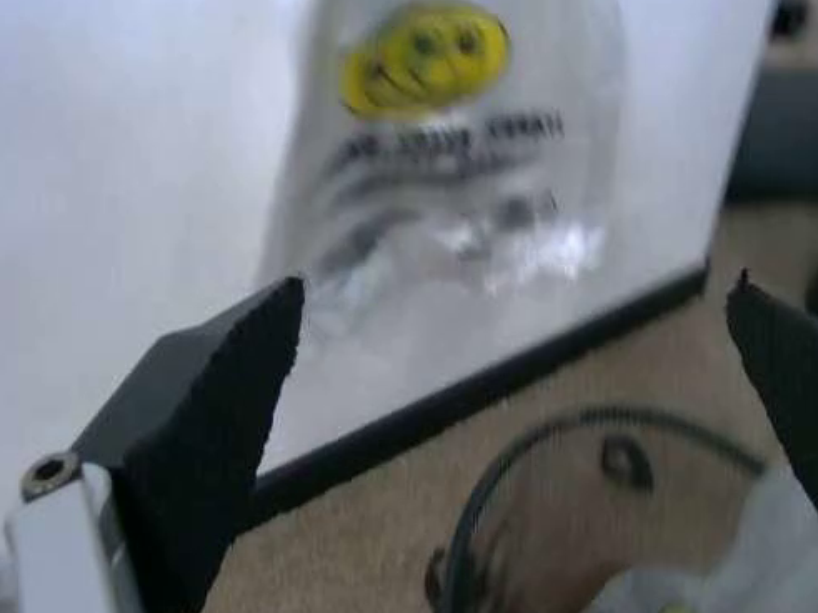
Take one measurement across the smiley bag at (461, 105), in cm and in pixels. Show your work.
Real size ≈ 27.7 cm
Endpoints: (298, 98), (619, 113)
Size in the image = sqrt((619 - 298)^2 + (113 - 98)^2) = 321 px
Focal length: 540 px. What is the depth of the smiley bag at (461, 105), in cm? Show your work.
Distance = focal length * real size / size in the image = 540 * 27.7 / 321 = 46.6 cm
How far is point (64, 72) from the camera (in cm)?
33.4
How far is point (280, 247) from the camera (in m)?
0.450
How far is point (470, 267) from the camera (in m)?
0.532
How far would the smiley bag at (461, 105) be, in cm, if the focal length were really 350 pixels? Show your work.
Distance = focal length * real size / size in the image = 350 * 27.7 / 321 = 30.2 cm
